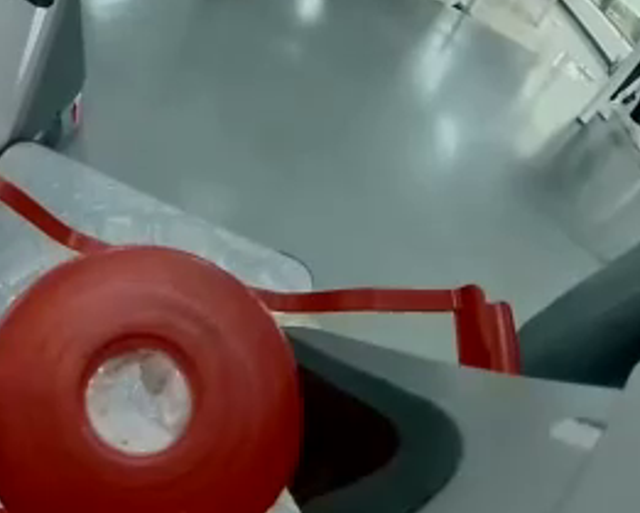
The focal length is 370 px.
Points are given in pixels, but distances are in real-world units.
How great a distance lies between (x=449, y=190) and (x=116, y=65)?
3.815ft

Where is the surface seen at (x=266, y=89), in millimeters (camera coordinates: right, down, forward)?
(-146, -539, 1159)

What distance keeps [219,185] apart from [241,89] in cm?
40.2

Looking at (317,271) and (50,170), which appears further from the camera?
(317,271)

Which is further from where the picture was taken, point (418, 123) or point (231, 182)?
point (418, 123)

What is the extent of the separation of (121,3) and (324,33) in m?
0.883

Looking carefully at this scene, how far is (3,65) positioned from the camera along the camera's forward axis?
0.384 metres

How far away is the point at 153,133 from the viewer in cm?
88.3

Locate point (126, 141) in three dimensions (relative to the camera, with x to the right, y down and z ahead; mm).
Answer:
(-481, -289, 836)

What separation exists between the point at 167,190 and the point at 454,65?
1.626m

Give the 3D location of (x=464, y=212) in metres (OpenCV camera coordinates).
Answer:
(0.466, -0.124, 1.289)

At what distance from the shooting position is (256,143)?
1.031 m

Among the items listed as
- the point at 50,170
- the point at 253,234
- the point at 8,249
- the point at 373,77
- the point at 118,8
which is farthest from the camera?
the point at 373,77

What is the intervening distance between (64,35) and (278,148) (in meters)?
0.667

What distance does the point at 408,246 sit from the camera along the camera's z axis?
1.117 m

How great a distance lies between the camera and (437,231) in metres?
1.193

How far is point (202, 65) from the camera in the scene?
108.7 centimetres

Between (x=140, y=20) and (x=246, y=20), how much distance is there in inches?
17.62

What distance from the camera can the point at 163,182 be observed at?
83.9cm

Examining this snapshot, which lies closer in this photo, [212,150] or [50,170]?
[50,170]

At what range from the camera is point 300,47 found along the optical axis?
136.4 centimetres

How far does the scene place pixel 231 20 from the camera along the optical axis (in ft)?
4.198

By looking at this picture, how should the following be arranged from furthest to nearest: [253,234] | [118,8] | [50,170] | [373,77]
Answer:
[373,77] > [118,8] > [253,234] > [50,170]
